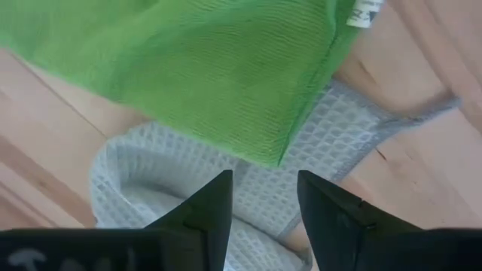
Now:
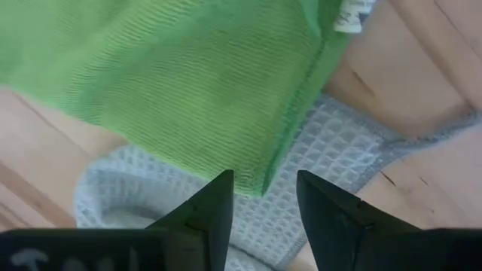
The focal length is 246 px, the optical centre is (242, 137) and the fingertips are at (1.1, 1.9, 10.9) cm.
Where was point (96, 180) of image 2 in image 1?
[115, 155]
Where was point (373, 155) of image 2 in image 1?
[370, 133]
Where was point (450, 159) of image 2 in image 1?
[433, 137]
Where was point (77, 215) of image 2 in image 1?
[92, 190]
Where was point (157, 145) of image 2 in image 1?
[180, 122]
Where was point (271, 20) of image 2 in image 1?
[293, 12]
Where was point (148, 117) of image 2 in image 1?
[174, 95]
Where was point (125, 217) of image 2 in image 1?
[142, 190]
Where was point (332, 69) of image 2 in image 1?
[344, 58]
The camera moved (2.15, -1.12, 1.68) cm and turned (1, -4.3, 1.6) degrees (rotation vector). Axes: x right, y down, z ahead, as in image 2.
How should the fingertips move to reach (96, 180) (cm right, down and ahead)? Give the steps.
In image 1: (115, 155)
Lens distortion: small
Without the rotation = (115, 155) rotated by (-1, 4.3, -1.6) degrees = (138, 162)
Shift in x = 138 - 96 = 42 px
Pixels from centre = 138 - 242 = -104 px
Depth = (focal length * move right - pixels from centre * move ahead) / shift = (246 * 2.15 - (-104) * 1.68) / 42 = (528.9 - (-174.72)) / 42 = 703.62 / 42 = 16.8 cm
Right of the camera = (x - centre x) * depth / focal length = (96 - 242) * 16.8 / 246 = -10.0 cm
Down from the camera = (y - centre y) * depth / focal length = (180 - 137) * 16.8 / 246 = 2.9 cm
From the fingertips = (right, down, depth) - fingertips = (-10.0, 2.9, 16.8) - (1.1, 1.9, 10.9) = (-11.1, 1.0, 5.9) cm
Between the fingers? no
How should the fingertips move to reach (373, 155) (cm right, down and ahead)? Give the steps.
In image 1: (370, 133)
Lens distortion: small
Without the rotation = (370, 133) rotated by (-1, 4.3, -1.6) degrees = (394, 133)
Shift in y = 133 - 155 = -22 px
Pixels from centre = 133 - 137 = -4 px
Depth = (focal length * move down - pixels from centre * move ahead) / shift = (246 * (-1.12) - (-4) * 1.68) / (-22) = (-275.52 - (-6.72)) / (-22) = -268.8 / (-22) = 12.2 cm
Right of the camera = (x - centre x) * depth / focal length = (373 - 242) * 12.2 / 246 = 6.5 cm
Down from the camera = (y - centre y) * depth / focal length = (155 - 137) * 12.2 / 246 = 0.9 cm
From the fingertips = (right, down, depth) - fingertips = (6.5, 0.9, 12.2) - (1.1, 1.9, 10.9) = (5.4, -1.0, 1.3) cm
Between the fingers? no
